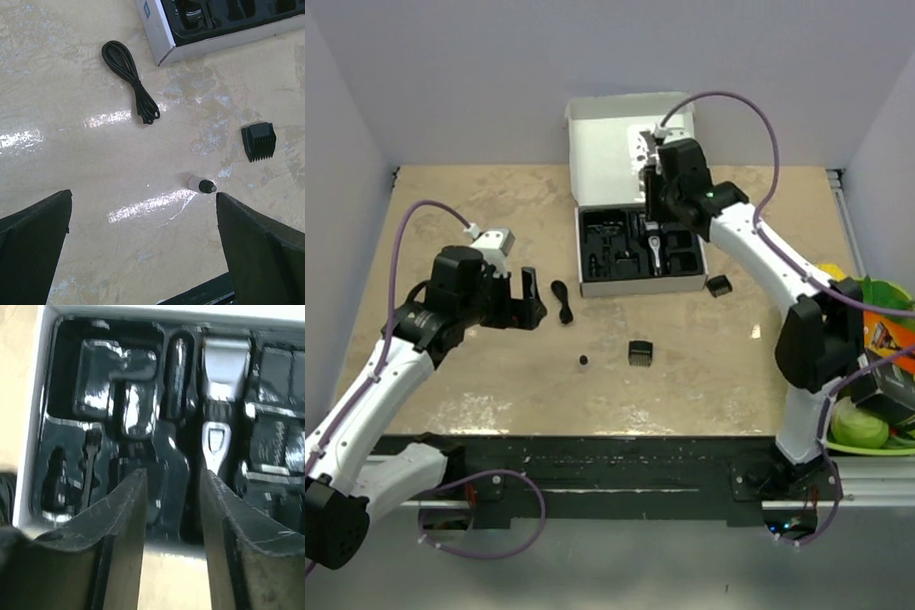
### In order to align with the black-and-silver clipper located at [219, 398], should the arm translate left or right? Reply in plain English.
The black-and-silver clipper located at [219, 398] is positioned to the gripper's right.

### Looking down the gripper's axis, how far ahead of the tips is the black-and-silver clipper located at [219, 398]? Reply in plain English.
In the pointing direction, the distance still to close between the jaws and the black-and-silver clipper located at [219, 398] is 125 mm.

